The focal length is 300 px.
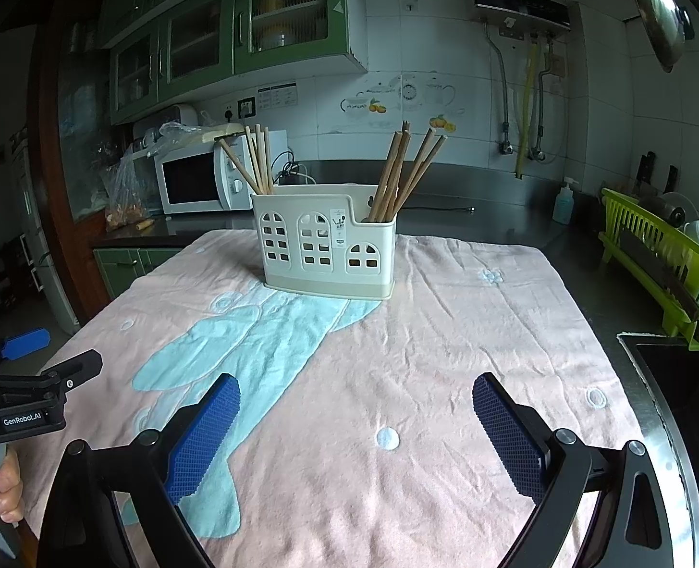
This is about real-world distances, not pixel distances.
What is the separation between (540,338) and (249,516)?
0.356 meters

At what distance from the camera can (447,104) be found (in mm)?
889

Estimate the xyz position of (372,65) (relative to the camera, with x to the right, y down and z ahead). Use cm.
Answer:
(7.9, -80.8, 87.1)

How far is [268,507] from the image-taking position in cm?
16.4

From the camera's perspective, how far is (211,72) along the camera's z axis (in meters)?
0.702

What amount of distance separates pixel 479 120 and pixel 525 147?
19.6 centimetres

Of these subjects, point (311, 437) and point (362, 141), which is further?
point (362, 141)

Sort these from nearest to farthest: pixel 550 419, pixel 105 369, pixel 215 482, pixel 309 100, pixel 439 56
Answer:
pixel 215 482 → pixel 550 419 → pixel 105 369 → pixel 439 56 → pixel 309 100

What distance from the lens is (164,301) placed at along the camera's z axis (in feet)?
1.351

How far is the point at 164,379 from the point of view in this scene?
0.889 feet

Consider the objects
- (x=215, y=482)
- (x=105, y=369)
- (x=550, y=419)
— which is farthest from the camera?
(x=105, y=369)

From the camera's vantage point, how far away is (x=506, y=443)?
7.3 cm

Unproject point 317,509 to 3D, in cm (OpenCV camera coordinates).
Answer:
(-2.3, 15.9, 16.5)

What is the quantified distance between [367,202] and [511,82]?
912 mm

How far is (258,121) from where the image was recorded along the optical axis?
1063 millimetres

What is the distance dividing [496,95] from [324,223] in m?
0.945

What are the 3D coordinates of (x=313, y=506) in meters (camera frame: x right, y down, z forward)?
(-0.027, 0.158, 0.167)

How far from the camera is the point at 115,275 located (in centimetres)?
94.3

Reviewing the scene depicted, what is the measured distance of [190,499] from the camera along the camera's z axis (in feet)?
0.529

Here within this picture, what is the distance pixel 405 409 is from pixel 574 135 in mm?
1114

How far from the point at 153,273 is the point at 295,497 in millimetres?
520

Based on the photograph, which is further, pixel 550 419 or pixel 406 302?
pixel 406 302

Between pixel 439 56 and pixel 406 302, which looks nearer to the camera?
pixel 406 302
